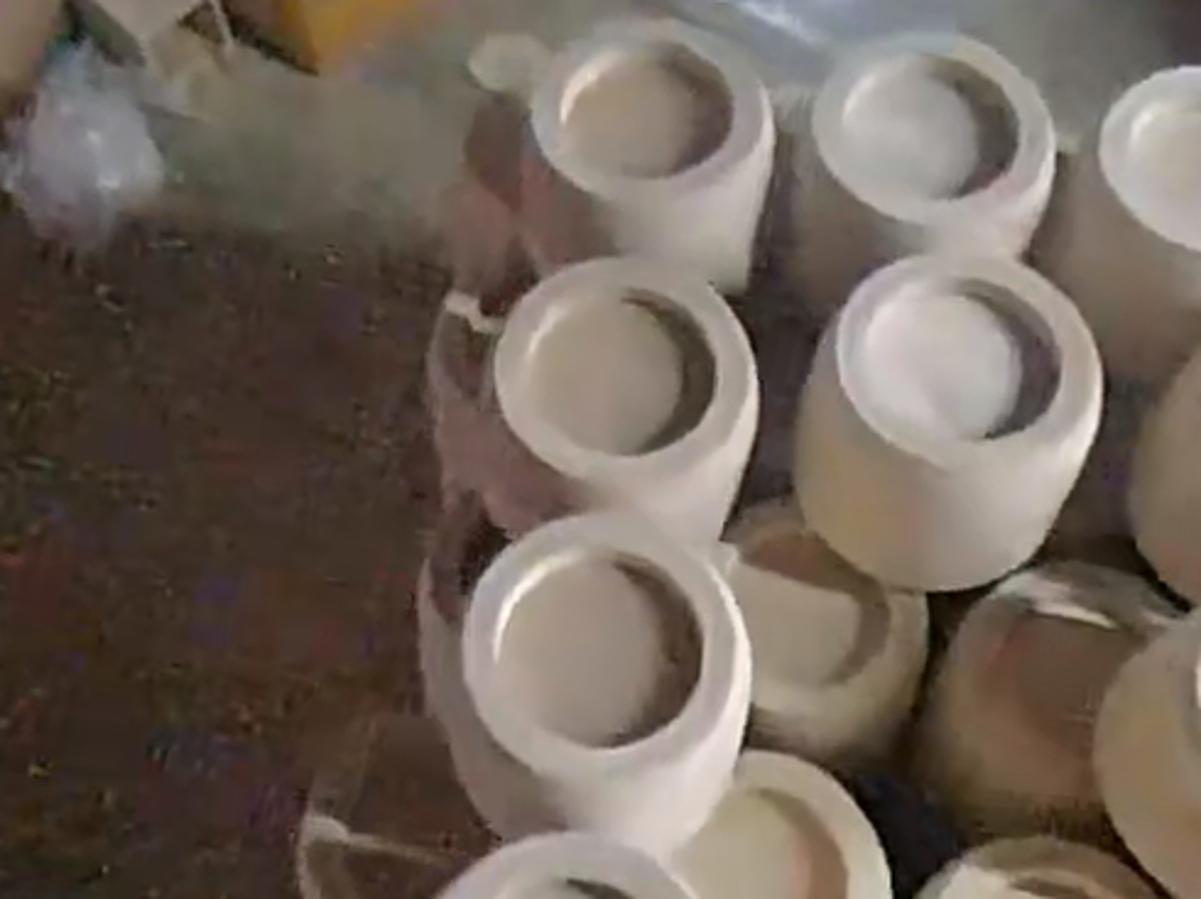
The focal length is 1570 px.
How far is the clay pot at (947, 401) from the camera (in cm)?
78.6
